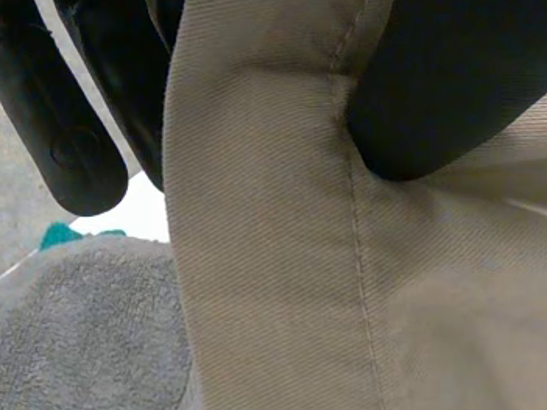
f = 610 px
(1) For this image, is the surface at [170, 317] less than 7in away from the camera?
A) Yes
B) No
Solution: B
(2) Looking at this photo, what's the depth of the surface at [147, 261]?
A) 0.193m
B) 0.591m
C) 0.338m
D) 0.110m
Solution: C
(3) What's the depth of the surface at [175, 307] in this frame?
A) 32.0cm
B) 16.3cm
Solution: A
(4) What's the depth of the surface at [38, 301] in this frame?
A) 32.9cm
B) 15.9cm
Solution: A
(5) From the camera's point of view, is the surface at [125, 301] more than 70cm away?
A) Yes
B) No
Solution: B
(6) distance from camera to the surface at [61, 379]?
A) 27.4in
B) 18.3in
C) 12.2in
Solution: C
